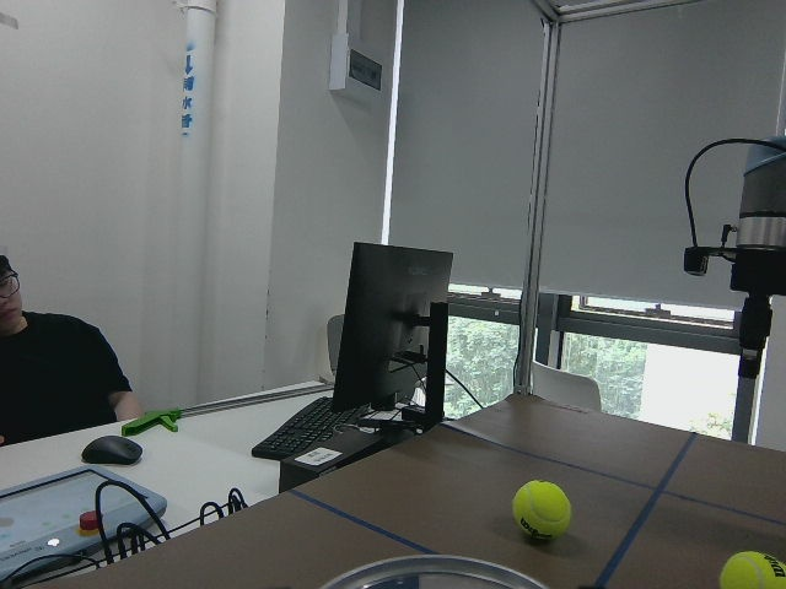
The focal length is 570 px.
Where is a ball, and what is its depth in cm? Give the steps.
Pixel: (542, 506)
Endpoints: (541, 480), (541, 539)
Apparent size = 539 - 480 = 59 px
Actual size ≈ 6.7 cm
Depth = focal length × actual size / apparent size = 570 × 6.7 / 59 = 64.7 cm
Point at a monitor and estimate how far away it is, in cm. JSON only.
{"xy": [394, 331], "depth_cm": 120.5}
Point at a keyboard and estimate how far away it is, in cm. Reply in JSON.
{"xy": [315, 423], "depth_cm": 134.7}
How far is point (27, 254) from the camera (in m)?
2.25
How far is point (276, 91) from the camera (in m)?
2.34
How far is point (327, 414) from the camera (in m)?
1.43
